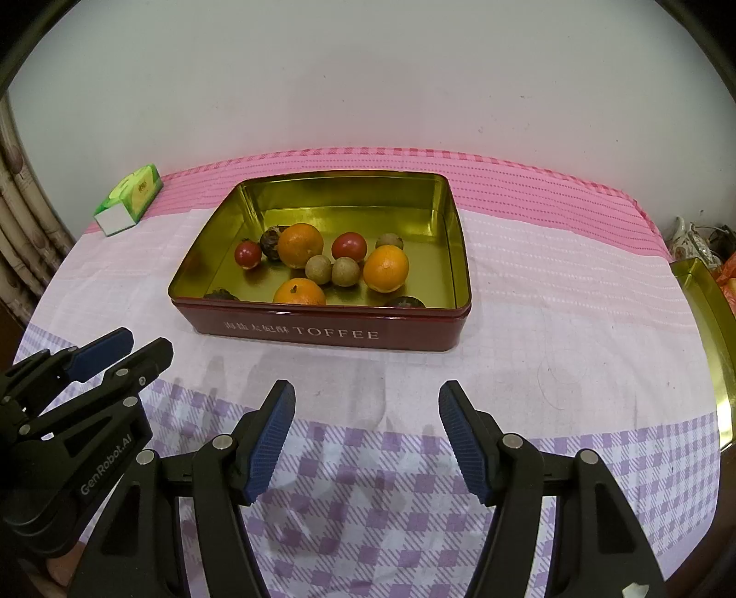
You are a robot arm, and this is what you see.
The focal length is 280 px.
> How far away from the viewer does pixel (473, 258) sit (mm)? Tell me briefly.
256 mm from the camera.
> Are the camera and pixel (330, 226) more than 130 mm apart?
Yes
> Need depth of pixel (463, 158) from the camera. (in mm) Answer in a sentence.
It's roughly 365 mm from the lens.
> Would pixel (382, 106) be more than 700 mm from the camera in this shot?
No
